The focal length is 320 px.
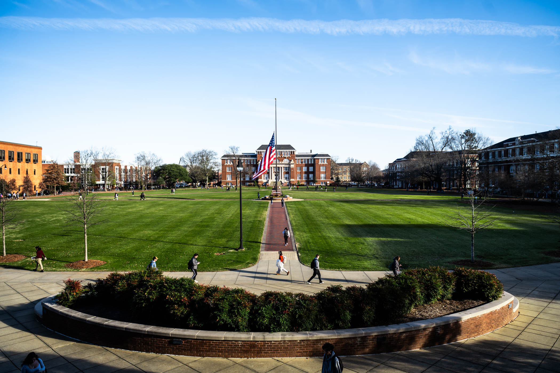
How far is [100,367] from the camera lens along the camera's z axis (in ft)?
27.0

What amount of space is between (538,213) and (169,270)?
159ft

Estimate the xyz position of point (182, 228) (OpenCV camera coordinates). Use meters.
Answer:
(-9.30, 4.01, 30.61)

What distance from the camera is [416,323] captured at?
9.40 m

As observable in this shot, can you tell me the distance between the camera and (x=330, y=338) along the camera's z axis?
8688mm

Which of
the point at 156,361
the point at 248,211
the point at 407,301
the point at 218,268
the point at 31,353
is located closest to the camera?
the point at 31,353

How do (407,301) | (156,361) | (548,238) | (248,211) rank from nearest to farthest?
(156,361), (407,301), (548,238), (248,211)

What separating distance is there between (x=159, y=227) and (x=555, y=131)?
200ft

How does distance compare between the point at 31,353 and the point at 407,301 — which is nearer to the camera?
the point at 31,353

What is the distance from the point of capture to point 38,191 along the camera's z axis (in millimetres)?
79625

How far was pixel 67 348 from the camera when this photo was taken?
9289 mm

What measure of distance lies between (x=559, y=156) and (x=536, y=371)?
54939 mm

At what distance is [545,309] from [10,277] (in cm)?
2532

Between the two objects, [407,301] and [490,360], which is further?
[407,301]

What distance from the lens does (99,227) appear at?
31.0m

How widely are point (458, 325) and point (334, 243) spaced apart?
15.6 meters

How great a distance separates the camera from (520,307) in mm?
13016

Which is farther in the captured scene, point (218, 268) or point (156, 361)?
point (218, 268)

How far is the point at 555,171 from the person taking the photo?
4625 centimetres

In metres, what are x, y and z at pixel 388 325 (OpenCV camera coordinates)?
(3.22, 4.11, 9.56)

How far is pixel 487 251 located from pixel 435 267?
45.8 feet

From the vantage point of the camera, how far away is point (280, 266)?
17.9m

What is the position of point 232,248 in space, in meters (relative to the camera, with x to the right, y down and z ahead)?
(-3.47, 4.59, 23.67)
